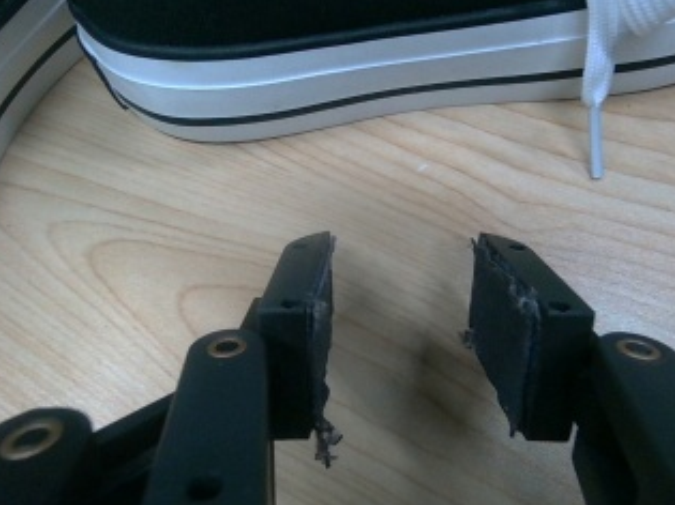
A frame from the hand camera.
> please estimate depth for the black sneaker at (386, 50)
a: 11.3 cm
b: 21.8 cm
a: 11.3 cm
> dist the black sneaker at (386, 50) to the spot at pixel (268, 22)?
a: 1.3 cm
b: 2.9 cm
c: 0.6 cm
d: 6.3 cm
b: 2.9 cm
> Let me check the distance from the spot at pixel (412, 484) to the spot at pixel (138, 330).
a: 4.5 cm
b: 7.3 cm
b: 7.3 cm
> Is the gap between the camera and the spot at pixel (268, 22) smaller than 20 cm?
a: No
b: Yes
b: Yes
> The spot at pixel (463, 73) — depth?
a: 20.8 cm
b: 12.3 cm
b: 12.3 cm
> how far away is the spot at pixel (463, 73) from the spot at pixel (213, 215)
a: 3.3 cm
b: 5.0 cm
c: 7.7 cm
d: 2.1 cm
c: 7.7 cm
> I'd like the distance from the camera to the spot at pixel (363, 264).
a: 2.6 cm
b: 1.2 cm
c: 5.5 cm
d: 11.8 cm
d: 11.8 cm
